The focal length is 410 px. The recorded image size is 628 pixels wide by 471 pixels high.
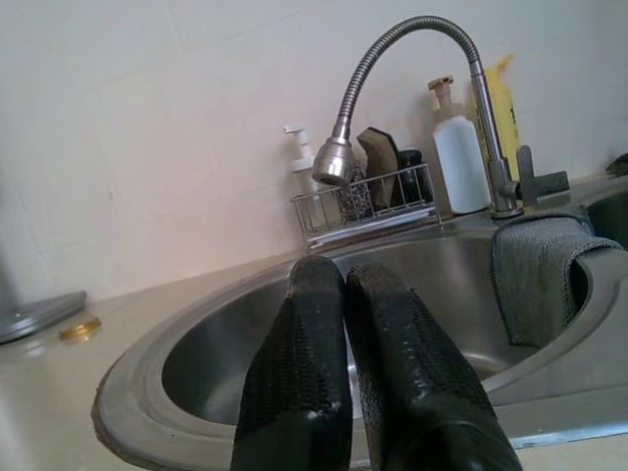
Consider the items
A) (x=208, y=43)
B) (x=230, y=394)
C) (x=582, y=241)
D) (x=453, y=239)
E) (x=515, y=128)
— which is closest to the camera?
(x=582, y=241)

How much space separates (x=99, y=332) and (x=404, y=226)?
1.386ft

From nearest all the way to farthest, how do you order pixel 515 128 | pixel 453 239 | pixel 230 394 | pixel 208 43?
1. pixel 230 394
2. pixel 453 239
3. pixel 515 128
4. pixel 208 43

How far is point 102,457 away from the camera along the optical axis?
0.222 metres

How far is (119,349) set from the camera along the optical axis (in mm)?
413

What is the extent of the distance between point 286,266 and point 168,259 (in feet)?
0.827

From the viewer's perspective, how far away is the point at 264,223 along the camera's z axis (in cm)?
67.9

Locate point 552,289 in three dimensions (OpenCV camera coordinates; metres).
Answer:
(0.204, 0.046, 0.345)

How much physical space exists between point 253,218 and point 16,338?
15.04 inches

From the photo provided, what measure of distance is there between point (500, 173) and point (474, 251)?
10.7 cm

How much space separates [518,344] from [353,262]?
0.743 ft

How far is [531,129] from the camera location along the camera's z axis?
597mm

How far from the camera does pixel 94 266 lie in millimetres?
731

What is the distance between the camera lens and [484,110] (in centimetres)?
49.5

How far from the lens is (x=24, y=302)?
759mm

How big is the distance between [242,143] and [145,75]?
195mm

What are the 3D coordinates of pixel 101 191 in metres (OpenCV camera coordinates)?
(-0.368, -0.076, 0.707)

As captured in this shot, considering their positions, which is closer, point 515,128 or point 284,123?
point 515,128

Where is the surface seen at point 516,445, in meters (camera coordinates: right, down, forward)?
(0.074, 0.077, 0.148)

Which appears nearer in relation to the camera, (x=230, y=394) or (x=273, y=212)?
(x=230, y=394)

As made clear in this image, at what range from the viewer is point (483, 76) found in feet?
1.588

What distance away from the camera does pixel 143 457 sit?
0.688ft

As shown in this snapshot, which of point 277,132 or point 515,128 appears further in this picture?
point 277,132
